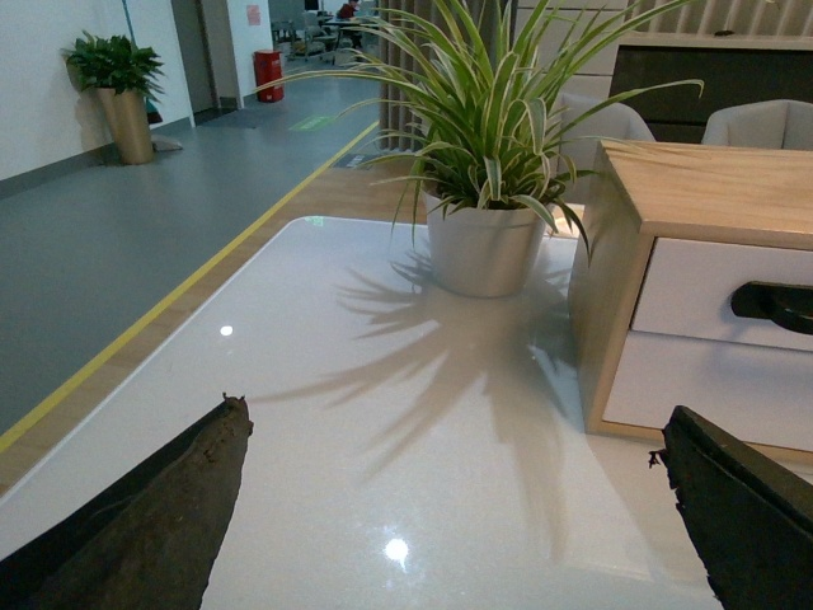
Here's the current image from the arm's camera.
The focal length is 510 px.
Q1. Give the distance from the end effector fingertips to the drawer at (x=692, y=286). (Unit: mm) Format: JSON
A1. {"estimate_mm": 330}

Q2. I need the approach-axis distance from the fingertips to the handle. (Unit: mm) Format: JSON
A2. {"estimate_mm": 219}

Q3. How far do I shift left or right to line up with the handle? (Unit: mm) Format: JSON Count right as positive.
A3. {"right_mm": 242}

